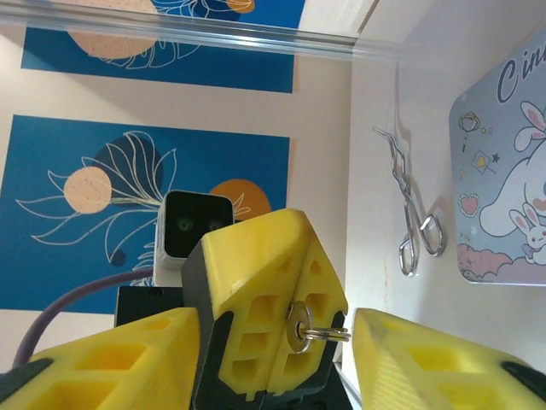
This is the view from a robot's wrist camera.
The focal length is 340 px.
In image space, the end effector points at the small silver key at (x=299, y=328) after moving down.
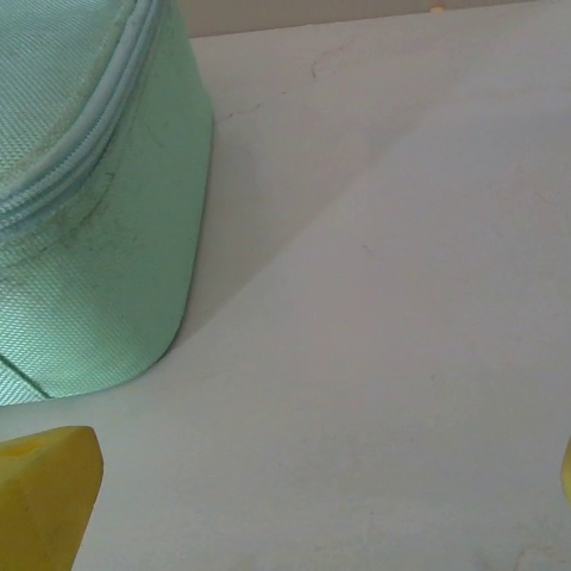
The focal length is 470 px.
In image space, the end effector points at the green case at (x=61, y=202) after moving up.
